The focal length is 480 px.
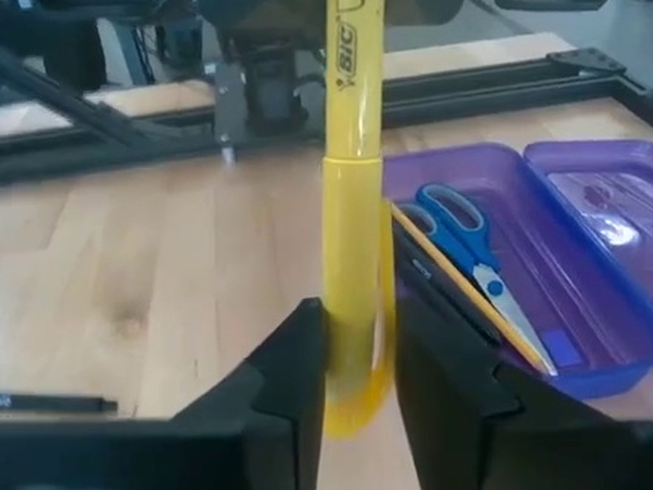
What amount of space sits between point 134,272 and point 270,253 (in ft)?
0.345

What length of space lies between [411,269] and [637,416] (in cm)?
15.4

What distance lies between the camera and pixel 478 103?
505 millimetres

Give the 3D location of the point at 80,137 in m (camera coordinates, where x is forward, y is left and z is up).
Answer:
(0.485, 0.249, 0.109)

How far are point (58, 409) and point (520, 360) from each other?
0.275 meters

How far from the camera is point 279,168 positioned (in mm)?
457

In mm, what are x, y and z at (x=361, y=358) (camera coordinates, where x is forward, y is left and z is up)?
(99, -7, -23)

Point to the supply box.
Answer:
[560,276]

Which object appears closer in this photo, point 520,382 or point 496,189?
point 520,382

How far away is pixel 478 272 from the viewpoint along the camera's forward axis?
337 millimetres

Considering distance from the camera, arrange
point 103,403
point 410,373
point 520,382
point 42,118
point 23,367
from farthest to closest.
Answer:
point 42,118 → point 23,367 → point 103,403 → point 410,373 → point 520,382

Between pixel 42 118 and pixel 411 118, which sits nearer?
pixel 411 118

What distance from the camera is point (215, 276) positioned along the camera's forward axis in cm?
35.8

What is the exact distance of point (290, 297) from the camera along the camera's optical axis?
13.36 inches

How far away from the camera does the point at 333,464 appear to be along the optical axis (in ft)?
0.829

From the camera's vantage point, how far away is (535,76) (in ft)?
1.797

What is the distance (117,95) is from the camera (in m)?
0.595

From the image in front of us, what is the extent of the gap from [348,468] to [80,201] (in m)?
0.340

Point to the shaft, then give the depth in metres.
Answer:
[349, 66], 0.086 metres
